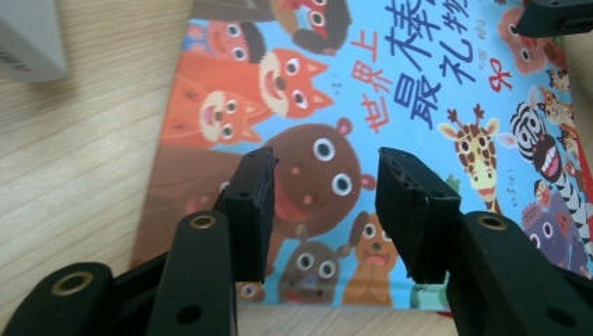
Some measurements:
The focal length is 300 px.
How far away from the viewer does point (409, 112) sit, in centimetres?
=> Point (409, 112) sits about 14.3 centimetres away.
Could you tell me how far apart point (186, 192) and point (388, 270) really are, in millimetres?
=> About 83 millimetres, straight-line.
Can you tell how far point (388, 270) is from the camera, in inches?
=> Roughly 4.8 inches from the viewpoint.
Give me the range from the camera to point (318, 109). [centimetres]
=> About 12.6 centimetres.
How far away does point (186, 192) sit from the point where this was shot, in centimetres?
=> The depth is 8.7 centimetres.
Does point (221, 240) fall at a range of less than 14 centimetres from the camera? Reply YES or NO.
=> YES
